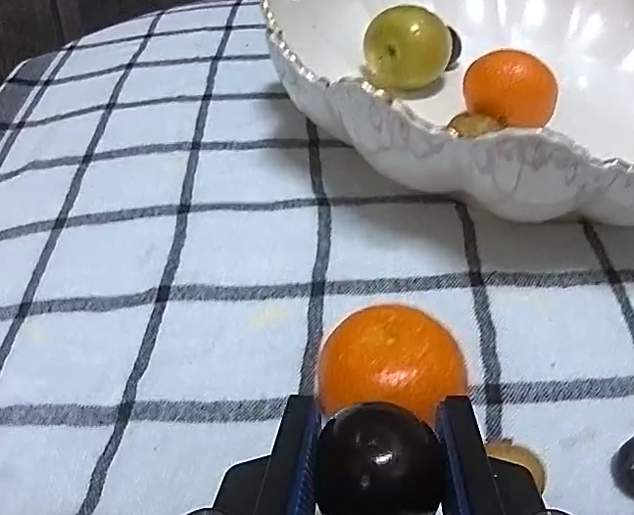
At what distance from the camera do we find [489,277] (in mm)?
233

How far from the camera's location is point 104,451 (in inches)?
7.13

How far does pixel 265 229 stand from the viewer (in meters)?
0.26

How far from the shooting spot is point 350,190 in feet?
0.91

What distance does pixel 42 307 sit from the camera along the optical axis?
22.9 cm

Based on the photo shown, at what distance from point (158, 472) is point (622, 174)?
18.2 centimetres

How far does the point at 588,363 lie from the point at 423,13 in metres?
0.21

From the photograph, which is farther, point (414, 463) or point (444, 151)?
point (444, 151)

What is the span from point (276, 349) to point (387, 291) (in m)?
0.05

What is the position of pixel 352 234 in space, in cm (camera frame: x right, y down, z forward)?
(1.5, -1.0, 25.4)

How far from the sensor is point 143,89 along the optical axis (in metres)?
0.36

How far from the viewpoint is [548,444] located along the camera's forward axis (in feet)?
0.57

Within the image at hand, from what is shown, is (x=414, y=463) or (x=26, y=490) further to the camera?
(x=26, y=490)

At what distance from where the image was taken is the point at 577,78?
347mm

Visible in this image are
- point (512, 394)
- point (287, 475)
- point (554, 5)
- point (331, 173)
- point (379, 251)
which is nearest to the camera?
point (287, 475)

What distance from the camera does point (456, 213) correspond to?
263 millimetres

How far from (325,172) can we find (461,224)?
0.07m

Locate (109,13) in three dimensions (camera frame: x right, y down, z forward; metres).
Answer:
(-0.197, -0.225, 0.505)

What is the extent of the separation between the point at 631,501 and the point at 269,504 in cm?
13.2

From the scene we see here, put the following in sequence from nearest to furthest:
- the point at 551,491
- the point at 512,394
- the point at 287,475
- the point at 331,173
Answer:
1. the point at 287,475
2. the point at 551,491
3. the point at 512,394
4. the point at 331,173

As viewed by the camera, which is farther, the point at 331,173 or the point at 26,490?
the point at 331,173

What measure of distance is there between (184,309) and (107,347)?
0.03 meters

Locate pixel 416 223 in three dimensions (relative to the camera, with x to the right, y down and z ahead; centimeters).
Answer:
(4.3, -1.5, 25.9)
